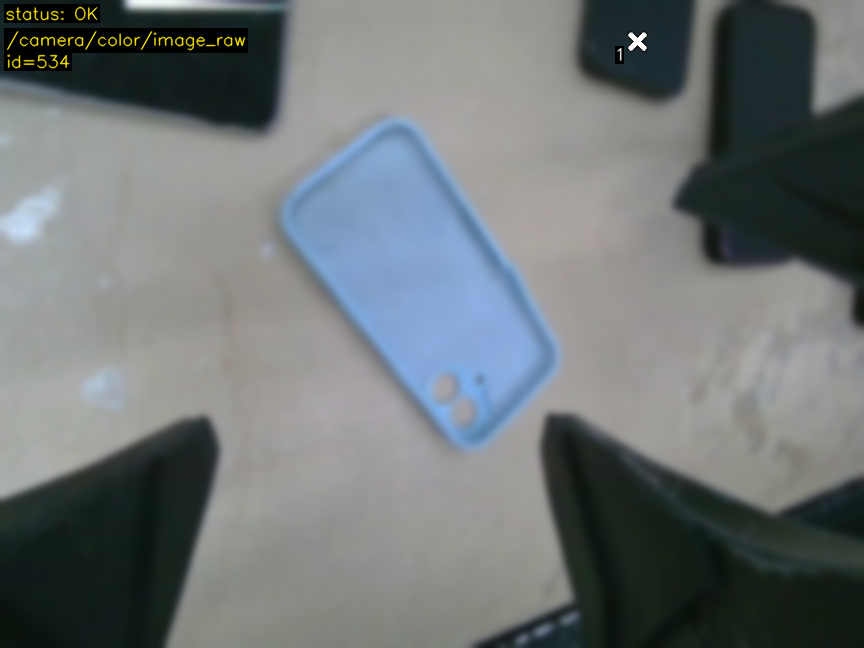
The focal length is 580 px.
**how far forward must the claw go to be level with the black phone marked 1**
0.230 metres.

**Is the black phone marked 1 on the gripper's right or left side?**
Right.

